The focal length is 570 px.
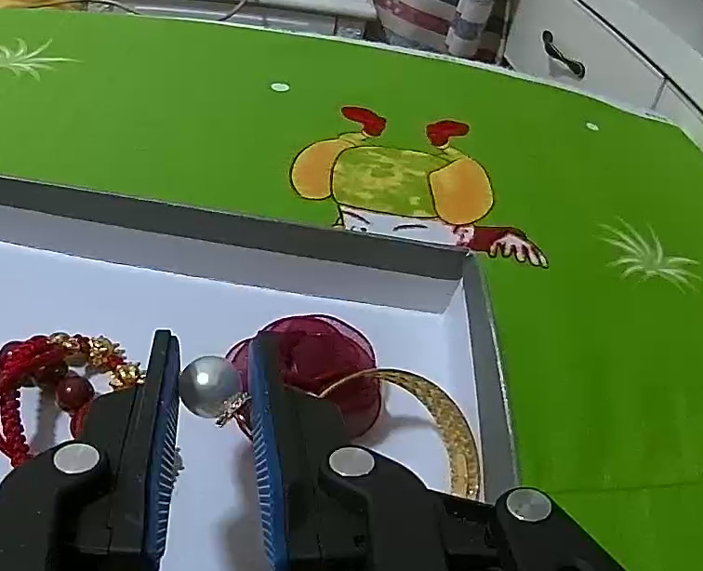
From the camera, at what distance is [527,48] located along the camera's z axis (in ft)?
2.488

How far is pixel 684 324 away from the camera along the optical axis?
24.7cm

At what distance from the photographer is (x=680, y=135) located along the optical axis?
41.1 centimetres

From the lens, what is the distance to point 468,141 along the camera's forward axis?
1.029 ft

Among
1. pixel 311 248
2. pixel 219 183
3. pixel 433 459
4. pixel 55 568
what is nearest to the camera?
pixel 55 568

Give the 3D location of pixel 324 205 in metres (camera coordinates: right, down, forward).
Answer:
(-0.012, -0.035, 0.249)

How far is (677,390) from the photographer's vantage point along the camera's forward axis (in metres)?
0.217

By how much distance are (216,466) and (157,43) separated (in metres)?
0.283

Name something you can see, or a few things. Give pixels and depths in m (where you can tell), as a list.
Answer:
- pearl earring [209, 385]: 0.111 m
- gold bangle [451, 420]
- white tray [115, 266]: 0.193 m

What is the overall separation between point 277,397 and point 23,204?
0.137 m

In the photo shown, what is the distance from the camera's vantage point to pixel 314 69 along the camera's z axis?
1.114 ft

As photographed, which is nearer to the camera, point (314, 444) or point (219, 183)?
point (314, 444)

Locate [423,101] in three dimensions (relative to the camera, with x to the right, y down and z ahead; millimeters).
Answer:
(47, -109, 337)

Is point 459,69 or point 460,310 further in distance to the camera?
point 459,69

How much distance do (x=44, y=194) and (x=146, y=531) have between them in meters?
0.150

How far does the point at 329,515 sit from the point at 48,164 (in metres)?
0.219

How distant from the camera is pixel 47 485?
65mm

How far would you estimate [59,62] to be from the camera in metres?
0.292
